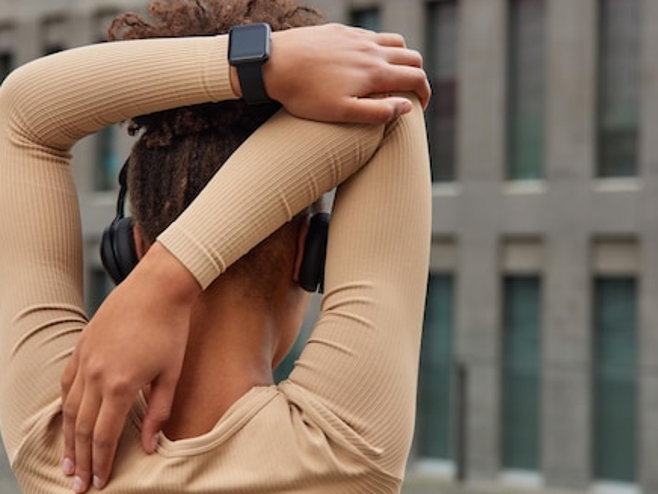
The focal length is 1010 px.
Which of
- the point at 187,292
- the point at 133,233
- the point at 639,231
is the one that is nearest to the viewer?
the point at 187,292

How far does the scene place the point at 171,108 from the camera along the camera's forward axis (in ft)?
4.20

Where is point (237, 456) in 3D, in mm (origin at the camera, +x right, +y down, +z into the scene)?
(-114, 262, 1261)

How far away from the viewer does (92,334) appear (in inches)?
48.2

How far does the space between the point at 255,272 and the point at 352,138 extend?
0.79 ft

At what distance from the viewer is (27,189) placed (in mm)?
1379

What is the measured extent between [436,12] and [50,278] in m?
14.5

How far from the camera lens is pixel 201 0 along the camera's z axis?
1.41 metres

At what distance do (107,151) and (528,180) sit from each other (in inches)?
311

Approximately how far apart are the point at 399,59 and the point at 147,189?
15.4 inches

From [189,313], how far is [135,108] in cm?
27

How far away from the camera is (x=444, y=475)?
1431 cm

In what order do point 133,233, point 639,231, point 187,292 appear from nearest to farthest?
point 187,292 < point 133,233 < point 639,231

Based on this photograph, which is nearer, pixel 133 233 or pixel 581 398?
pixel 133 233

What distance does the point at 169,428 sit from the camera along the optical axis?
1.35 meters

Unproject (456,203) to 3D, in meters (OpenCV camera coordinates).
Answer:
(1.83, -0.63, 14.52)

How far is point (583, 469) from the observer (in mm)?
13578

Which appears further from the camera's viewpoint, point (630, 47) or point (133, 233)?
point (630, 47)

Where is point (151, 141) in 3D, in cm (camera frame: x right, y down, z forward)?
(-24, -14, 137)

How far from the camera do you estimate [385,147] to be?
1.29 m

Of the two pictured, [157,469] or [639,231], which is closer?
[157,469]

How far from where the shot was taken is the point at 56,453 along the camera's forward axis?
1.34 m

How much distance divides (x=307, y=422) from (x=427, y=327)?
14.1 metres
